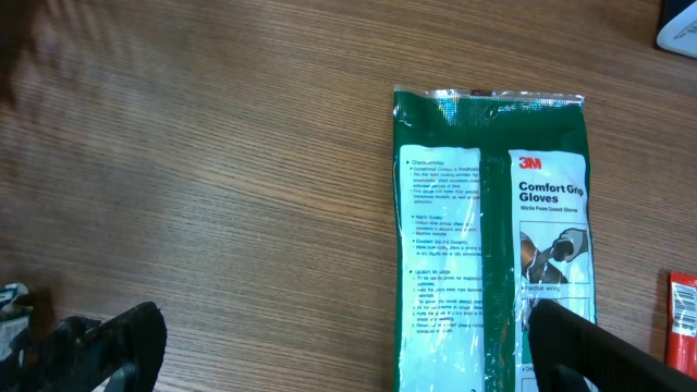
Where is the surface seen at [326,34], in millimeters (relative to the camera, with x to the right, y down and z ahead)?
(-17, -115, 250)

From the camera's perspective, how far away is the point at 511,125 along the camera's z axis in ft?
0.794

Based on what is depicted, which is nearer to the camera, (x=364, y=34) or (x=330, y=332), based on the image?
(x=330, y=332)

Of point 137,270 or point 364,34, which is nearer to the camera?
point 137,270

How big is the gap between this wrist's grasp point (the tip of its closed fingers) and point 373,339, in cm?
14.3

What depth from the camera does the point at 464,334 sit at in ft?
0.698

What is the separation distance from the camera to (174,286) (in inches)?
8.78

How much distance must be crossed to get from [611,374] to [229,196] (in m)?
0.212

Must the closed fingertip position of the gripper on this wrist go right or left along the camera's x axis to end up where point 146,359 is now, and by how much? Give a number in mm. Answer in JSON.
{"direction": "left", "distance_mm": 45}

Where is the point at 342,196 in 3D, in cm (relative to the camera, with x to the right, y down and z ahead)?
(-0.5, 0.0, 23.6)

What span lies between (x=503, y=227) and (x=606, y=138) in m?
0.109

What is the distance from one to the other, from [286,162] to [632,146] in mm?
246

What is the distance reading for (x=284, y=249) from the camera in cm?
22.9

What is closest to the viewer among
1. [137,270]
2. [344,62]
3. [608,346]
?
[608,346]

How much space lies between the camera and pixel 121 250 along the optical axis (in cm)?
22.4

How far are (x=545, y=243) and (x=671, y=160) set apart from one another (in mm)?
124

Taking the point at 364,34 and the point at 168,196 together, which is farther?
the point at 364,34

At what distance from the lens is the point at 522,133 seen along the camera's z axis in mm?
241

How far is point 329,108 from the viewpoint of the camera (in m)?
0.243

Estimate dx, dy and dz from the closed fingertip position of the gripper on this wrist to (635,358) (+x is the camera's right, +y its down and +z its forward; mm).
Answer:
(56, -3, -28)

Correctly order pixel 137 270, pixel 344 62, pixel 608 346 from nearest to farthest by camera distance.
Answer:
pixel 608 346
pixel 137 270
pixel 344 62

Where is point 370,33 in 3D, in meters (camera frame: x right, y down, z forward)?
(0.015, -0.117, 0.251)

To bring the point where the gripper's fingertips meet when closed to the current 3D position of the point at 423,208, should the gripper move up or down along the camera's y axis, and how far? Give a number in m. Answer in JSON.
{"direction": "up", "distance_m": 0.026}

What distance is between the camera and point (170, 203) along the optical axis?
0.752 ft

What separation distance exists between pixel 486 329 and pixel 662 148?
188mm

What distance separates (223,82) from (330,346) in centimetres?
19.0

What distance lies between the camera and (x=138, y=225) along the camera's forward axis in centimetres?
22.6
